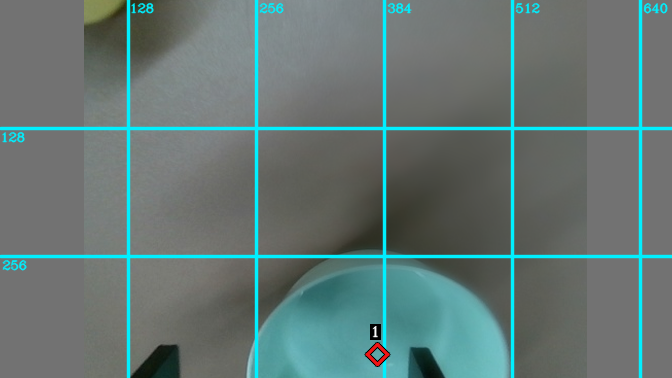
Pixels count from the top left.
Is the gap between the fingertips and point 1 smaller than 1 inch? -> No.
